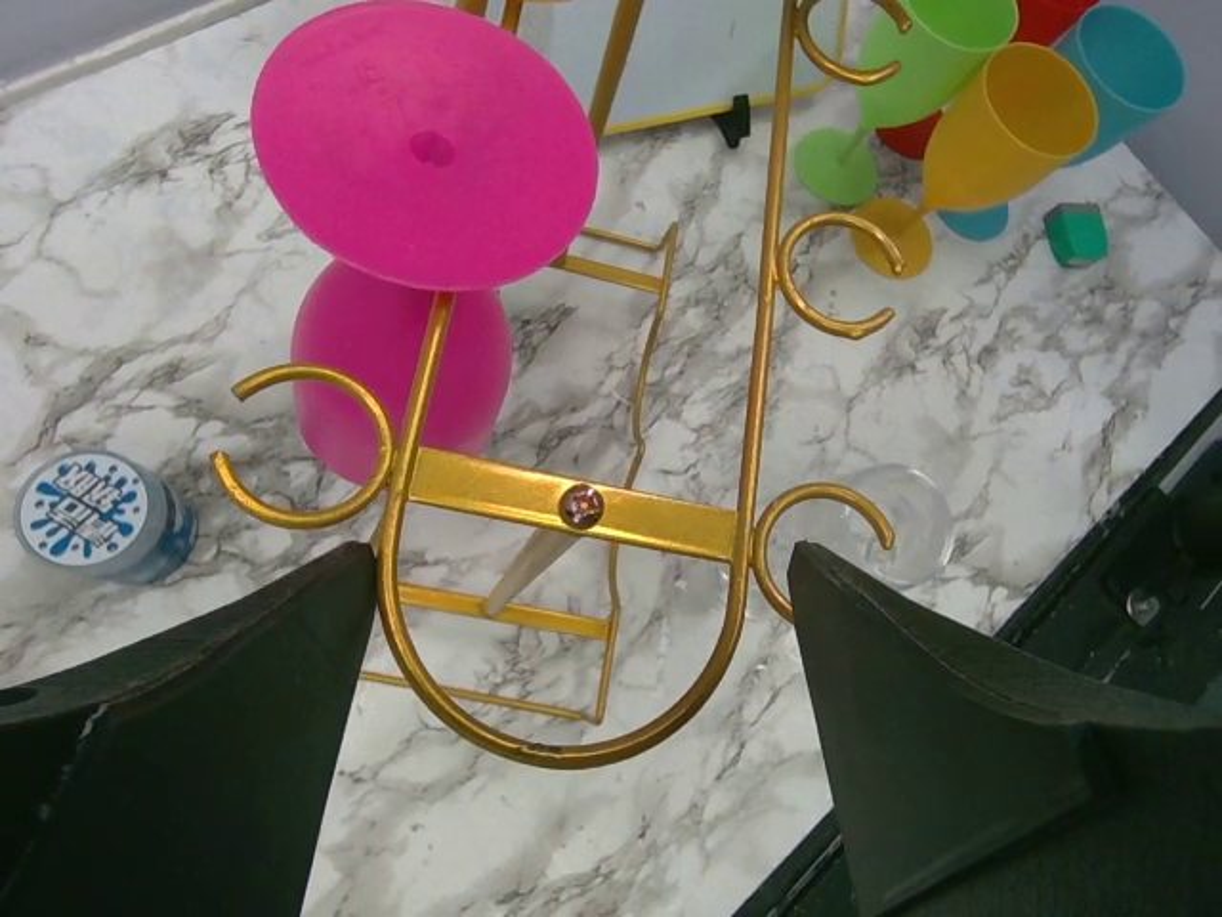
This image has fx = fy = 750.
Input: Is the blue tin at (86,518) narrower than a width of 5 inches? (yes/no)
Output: Yes
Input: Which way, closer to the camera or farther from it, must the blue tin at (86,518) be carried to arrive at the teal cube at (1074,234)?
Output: Farther
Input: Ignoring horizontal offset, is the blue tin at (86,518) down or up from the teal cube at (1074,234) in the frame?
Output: Down
